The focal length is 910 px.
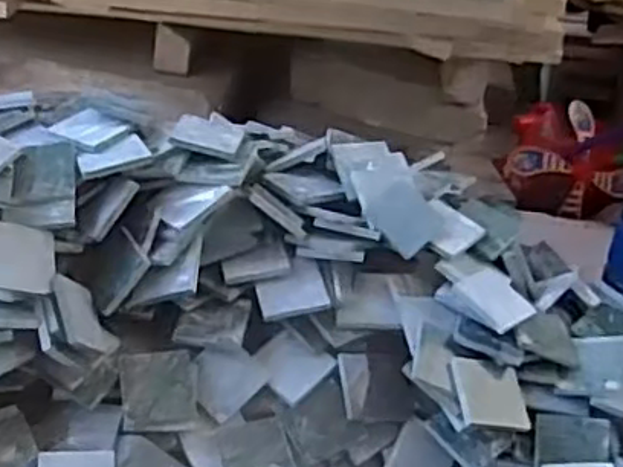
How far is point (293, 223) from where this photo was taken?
690 millimetres

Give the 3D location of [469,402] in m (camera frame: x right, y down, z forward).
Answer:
(0.109, 0.117, 0.635)

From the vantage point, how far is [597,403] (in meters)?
0.662

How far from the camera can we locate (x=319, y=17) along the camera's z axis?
1.164 meters

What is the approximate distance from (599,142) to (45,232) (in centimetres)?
105.8

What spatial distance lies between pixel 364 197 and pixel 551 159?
28.33 inches

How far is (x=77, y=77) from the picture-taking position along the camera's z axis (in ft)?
4.055

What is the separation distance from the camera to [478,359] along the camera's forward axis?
0.658m

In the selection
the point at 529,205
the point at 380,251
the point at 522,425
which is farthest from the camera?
the point at 529,205

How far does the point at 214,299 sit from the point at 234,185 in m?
0.086

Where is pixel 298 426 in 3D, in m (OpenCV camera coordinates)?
(-0.009, 0.138, 0.648)

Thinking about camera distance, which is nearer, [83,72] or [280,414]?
[280,414]

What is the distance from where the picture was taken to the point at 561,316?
734 millimetres

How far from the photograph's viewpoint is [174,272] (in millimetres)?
646

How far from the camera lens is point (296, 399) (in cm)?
65.2

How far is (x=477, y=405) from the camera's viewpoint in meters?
0.636

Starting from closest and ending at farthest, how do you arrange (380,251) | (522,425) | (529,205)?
(522,425) → (380,251) → (529,205)

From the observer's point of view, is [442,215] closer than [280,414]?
No

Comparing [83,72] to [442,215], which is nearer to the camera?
[442,215]

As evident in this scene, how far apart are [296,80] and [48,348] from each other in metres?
0.926

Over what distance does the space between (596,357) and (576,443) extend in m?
0.063

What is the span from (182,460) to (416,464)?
17.0 centimetres

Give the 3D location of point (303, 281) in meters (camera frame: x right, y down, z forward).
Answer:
(-0.006, 0.036, 0.678)
